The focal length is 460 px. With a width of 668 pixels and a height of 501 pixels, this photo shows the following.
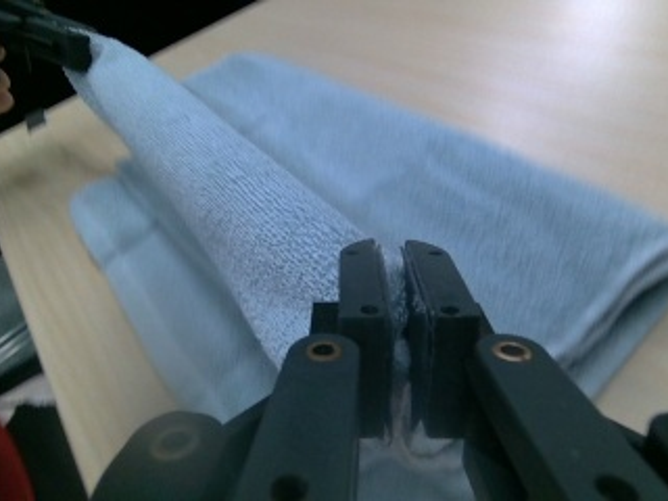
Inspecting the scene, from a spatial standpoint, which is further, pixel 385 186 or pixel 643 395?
pixel 385 186

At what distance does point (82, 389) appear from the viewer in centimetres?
23.5

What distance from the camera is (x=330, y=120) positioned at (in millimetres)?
306

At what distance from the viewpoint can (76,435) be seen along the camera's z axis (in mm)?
217

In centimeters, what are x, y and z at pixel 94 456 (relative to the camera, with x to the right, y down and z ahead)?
(-10.7, 9.2, 20.6)

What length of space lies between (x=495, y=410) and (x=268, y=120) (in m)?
0.30

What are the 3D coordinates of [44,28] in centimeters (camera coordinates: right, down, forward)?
(-18.5, -14.2, 29.4)

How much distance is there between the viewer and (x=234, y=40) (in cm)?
55.2

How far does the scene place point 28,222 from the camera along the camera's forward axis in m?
0.37

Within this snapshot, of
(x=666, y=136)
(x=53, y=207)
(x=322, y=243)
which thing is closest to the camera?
(x=322, y=243)

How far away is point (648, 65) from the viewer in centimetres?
30.0

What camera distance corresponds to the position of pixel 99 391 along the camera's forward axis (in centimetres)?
23.1

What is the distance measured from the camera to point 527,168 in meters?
0.23

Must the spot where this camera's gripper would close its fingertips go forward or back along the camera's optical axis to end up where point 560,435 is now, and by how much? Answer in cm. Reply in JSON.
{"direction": "back", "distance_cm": 6.1}

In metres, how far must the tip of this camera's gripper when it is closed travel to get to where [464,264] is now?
0.10

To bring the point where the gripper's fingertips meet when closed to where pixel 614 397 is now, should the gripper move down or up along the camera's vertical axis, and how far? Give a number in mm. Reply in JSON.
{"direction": "down", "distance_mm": 49}

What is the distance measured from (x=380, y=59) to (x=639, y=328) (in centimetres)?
31.9

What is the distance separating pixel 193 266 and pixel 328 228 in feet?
0.41

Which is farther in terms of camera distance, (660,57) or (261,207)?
(660,57)

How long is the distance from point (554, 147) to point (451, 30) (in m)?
0.20

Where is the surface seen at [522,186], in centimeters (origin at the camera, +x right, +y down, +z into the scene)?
(9.3, -3.1, 21.9)

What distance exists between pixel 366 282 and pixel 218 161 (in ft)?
0.44

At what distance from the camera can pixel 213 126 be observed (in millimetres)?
226

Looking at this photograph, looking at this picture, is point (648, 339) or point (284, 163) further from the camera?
point (284, 163)

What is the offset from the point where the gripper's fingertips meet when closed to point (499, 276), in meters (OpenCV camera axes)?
(0.059, 0.005, 0.082)

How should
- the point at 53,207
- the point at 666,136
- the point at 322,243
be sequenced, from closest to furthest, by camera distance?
the point at 322,243, the point at 666,136, the point at 53,207

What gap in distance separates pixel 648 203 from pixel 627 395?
0.358 feet
